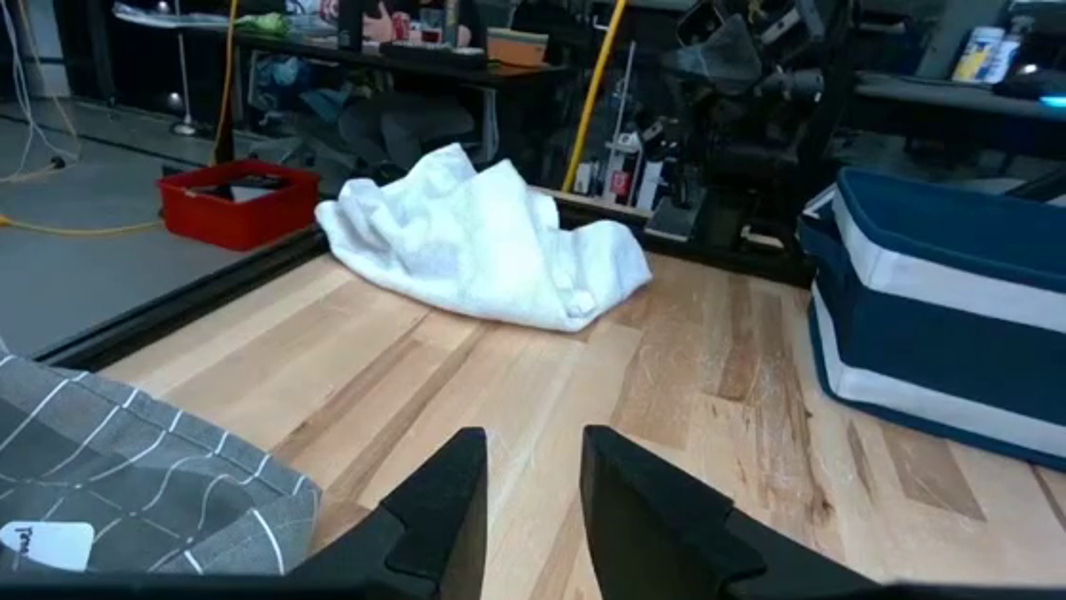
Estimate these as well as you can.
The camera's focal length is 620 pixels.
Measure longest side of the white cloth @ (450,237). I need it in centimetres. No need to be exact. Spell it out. thirty centimetres
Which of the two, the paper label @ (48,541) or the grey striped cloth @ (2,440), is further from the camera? the grey striped cloth
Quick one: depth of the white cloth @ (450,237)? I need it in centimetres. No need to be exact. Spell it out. fifty-six centimetres
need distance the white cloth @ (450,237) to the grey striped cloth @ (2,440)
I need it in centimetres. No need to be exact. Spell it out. thirty-six centimetres
